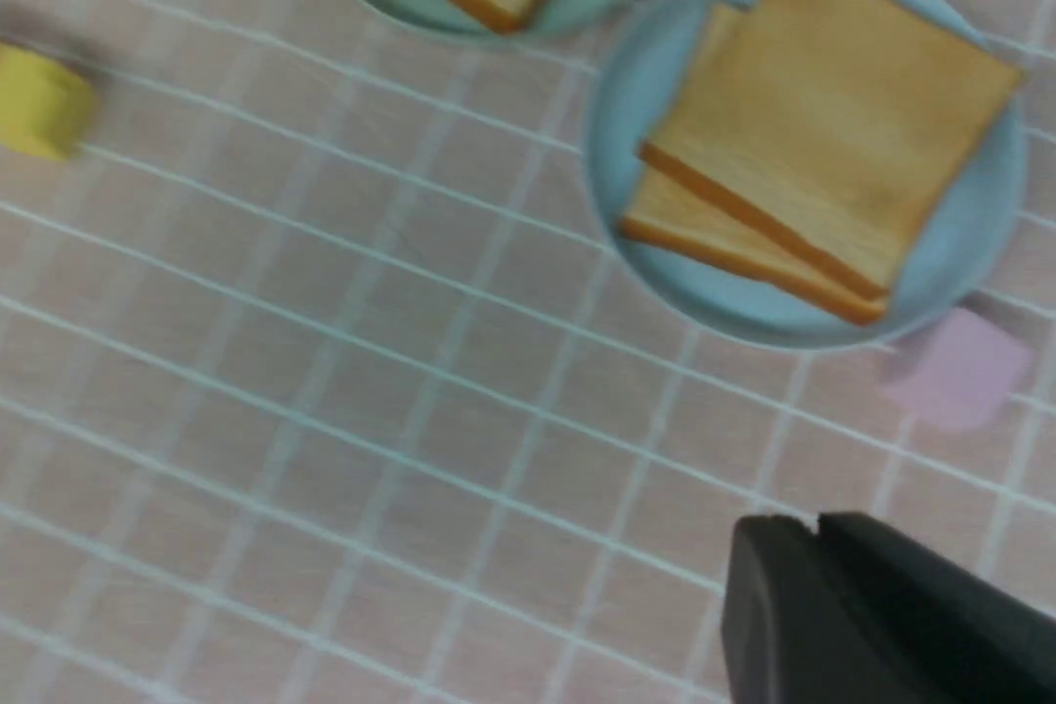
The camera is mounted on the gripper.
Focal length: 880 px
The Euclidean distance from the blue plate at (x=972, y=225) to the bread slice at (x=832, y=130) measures three inches.
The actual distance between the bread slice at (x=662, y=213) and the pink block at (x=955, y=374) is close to five inches.
